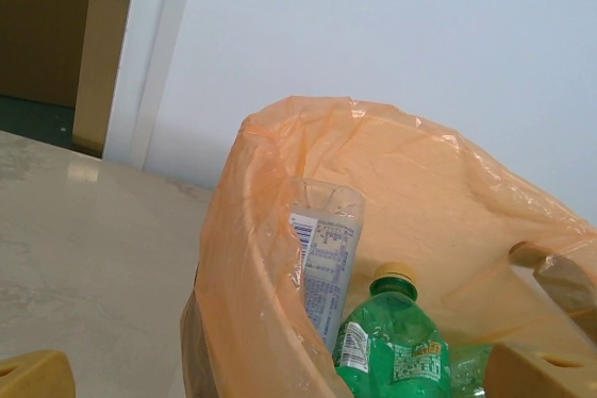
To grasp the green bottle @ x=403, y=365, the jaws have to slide right.
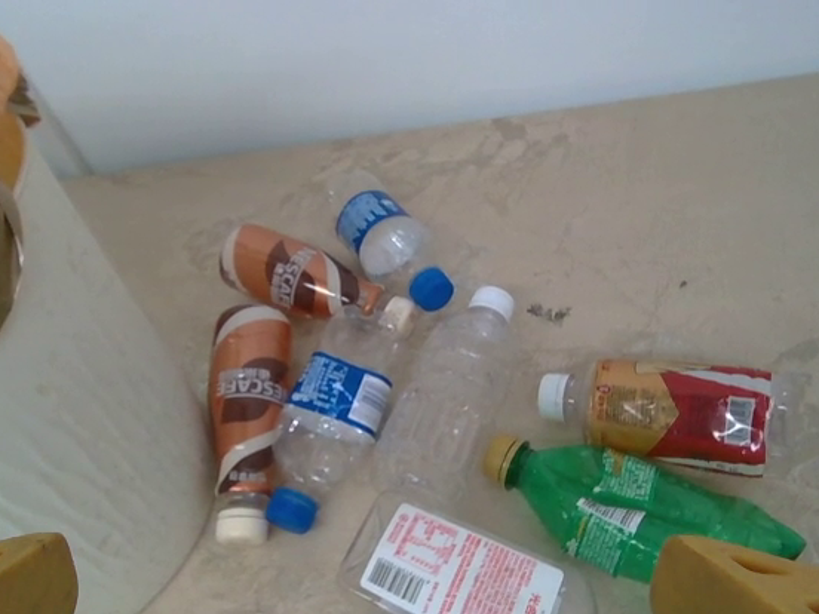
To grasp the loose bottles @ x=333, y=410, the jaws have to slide left.
